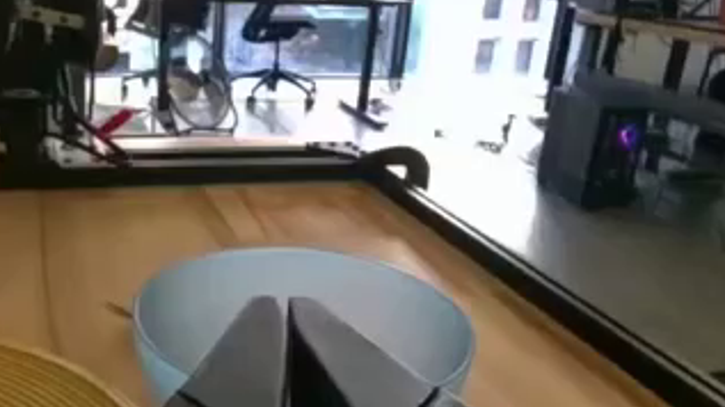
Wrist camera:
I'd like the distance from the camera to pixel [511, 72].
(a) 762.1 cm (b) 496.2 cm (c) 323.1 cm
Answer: (b) 496.2 cm
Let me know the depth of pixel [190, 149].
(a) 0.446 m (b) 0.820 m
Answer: (b) 0.820 m
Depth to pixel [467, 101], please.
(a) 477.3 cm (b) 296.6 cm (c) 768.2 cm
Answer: (a) 477.3 cm
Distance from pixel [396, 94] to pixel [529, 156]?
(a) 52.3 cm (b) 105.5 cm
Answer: (b) 105.5 cm
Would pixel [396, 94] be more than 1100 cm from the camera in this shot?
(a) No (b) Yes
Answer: (a) No
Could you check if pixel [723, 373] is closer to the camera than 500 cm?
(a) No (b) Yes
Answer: (b) Yes
